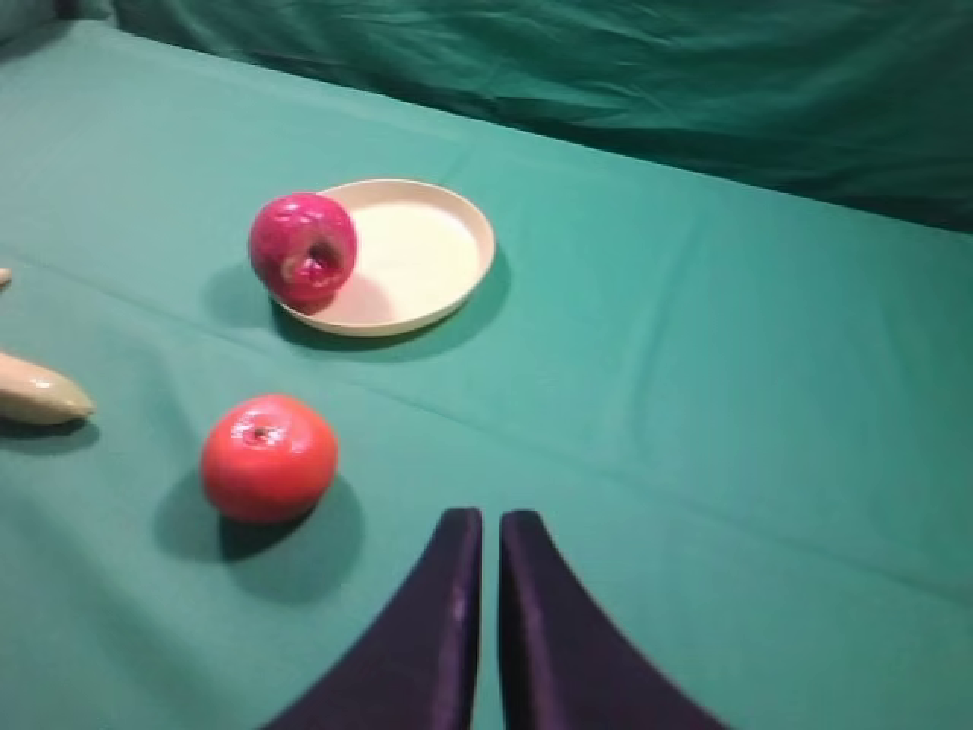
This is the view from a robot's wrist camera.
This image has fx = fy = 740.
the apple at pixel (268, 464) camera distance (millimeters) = 418
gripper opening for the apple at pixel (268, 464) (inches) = 3.0
